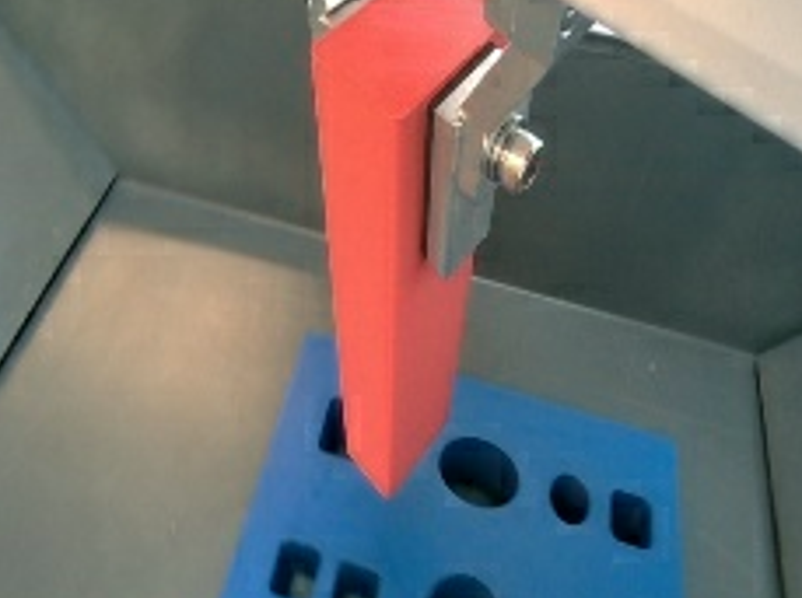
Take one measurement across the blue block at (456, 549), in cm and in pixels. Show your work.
Actual size ≈ 23.3 cm
Edges: (239, 549), (677, 549)
Size in pixels = 677 - 239 = 438 px
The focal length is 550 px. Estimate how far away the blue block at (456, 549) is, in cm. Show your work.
Depth = focal length * actual size / size in pixels = 550 * 23.3 / 438 = 29.3 cm
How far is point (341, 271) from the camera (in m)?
0.150
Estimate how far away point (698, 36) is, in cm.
6.6
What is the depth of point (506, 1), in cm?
9.7
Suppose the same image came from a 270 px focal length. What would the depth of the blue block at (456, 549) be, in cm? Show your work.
Depth = focal length * actual size / size in pixels = 270 * 23.3 / 438 = 14.4 cm
